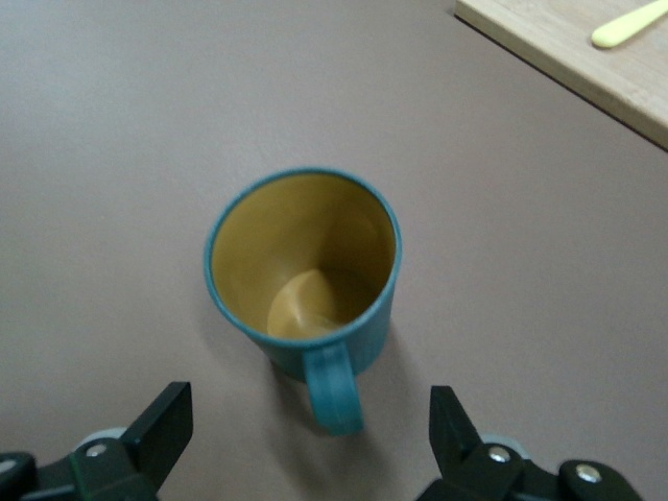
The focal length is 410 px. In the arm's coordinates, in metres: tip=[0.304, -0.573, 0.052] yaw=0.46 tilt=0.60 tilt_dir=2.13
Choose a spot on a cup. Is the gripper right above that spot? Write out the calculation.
Cup: at (303, 251)
Spot straight below the gripper: (311, 407)
Error right in the image ≈ -0.011 m
Error up in the image ≈ 0.093 m
Image right, in the arm's axes = (cos(yaw), sin(yaw)) = (cos(0.46), sin(0.46)) = (0.896, 0.444)
Image up, in the arm's axes = (-sin(yaw), cos(yaw)) = (-0.444, 0.896)
Move = error right * image right + error up * image up = -0.011 * (0.896, 0.444) + 0.093 * (-0.444, 0.896) = (-0.051, 0.078) m
New position = tip + move = (0.304, -0.573) + (-0.051, 0.078) = (0.253, -0.495) m
Length of the move = sqrt((-0.051)^2 + 0.078^2) = 0.093 m
Lined up (within 0.02 m)? 0.093 >= 0.02, so no
